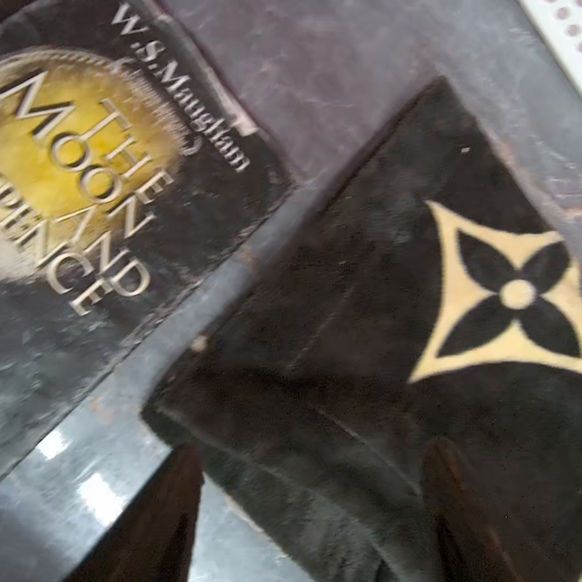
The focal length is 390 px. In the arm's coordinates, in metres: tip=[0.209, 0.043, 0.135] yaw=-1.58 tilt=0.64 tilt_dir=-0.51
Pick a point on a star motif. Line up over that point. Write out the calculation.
Star motif: pixel (514, 312)
Where the gripper would land: (238, 359)
Gap right in the image: about 0.177 m
Gap up in the image: about 0.019 m
Image right, in the arm's axes = (cos(yaw), sin(yaw)) = (cos(-1.58), sin(-1.58)) = (-0.009, -1.000)
Image up, in the arm's axes = (-sin(yaw), cos(yaw)) = (1.000, -0.009)
Move = gap right * image right + gap up * image up = 0.177 * (-0.009, -1.000) + 0.019 * (1.000, -0.009) = (0.017, -0.177) m
Goal = tip + move = (0.209, 0.043) + (0.017, -0.177) = (0.226, -0.134) m
Length of the move = sqrt(0.017^2 + (-0.177)^2) = 0.178 m
Already lined up (within 0.02 m)? 0.178 >= 0.02, so no
